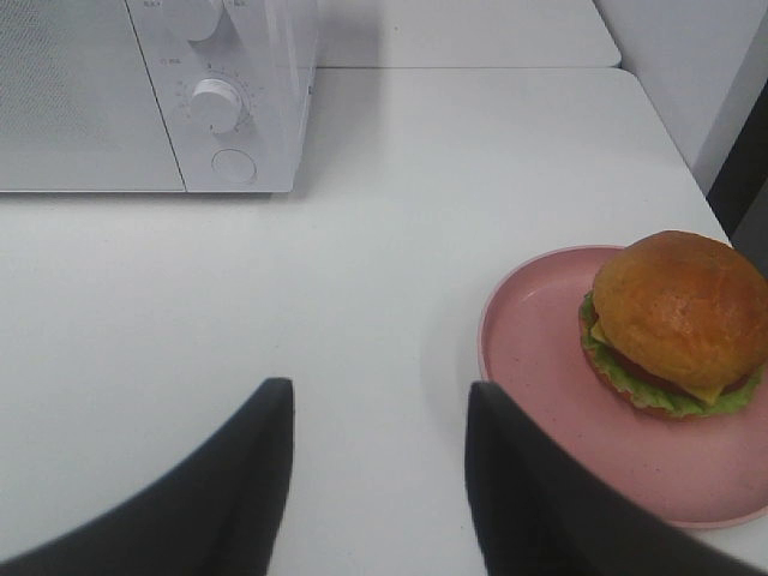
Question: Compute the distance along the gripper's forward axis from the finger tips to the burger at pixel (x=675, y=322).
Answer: ~19.9 cm

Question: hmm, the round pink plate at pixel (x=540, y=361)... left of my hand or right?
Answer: right

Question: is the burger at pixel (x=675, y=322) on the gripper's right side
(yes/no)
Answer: yes

